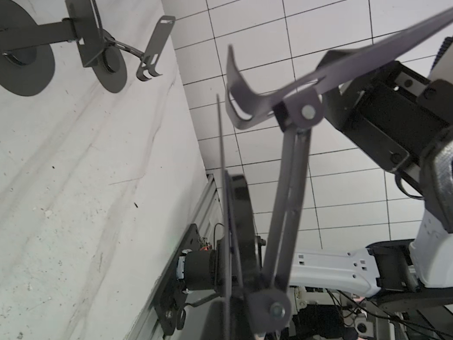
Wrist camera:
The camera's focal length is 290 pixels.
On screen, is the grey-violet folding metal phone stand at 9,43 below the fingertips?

No.

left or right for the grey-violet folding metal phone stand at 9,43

Hmm, left.

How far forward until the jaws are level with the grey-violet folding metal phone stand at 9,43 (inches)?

8.0 inches along the approach axis.

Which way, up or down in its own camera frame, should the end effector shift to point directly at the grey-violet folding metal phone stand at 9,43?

Up, in its own frame.

